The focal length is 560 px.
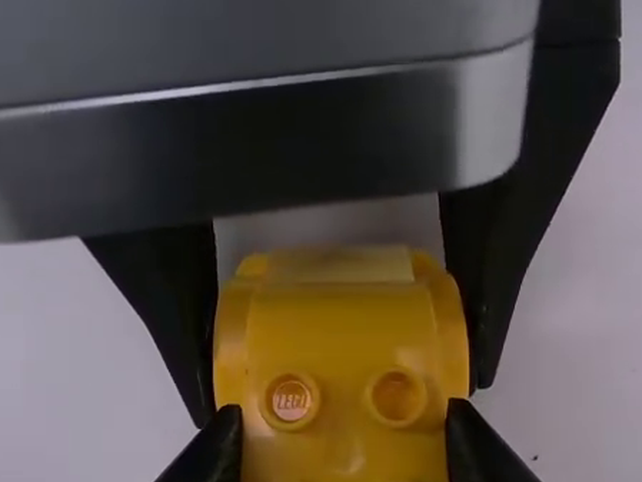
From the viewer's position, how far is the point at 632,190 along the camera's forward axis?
0.161 meters

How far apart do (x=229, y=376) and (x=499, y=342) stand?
6.2 cm

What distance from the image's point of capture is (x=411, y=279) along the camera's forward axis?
0.337ft

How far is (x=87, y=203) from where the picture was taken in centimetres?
4.6

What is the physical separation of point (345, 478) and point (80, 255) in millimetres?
112

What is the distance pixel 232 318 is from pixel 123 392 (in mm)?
64

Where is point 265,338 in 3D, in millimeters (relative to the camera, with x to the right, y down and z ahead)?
(-9, 16, 91)

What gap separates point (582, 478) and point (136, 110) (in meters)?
0.139

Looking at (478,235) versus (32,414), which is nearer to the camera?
(478,235)

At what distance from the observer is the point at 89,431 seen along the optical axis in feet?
0.474

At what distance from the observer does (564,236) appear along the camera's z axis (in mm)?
157

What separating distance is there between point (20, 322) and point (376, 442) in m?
0.116

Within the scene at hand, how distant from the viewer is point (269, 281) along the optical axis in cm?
10.4

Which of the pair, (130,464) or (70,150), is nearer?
(70,150)

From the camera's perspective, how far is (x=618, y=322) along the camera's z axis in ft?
0.484

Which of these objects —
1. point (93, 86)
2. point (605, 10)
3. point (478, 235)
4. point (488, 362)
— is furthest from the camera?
point (488, 362)

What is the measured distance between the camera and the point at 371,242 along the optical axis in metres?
0.159

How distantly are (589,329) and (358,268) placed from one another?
0.079 m

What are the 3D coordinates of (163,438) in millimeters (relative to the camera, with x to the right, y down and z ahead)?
(-39, 49, 143)

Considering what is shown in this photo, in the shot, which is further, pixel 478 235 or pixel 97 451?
pixel 97 451

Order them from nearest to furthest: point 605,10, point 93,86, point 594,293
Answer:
point 93,86, point 605,10, point 594,293

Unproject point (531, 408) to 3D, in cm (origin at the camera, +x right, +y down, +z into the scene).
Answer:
(5.4, 4.3, 14.1)

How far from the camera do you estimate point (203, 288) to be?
11.4 centimetres
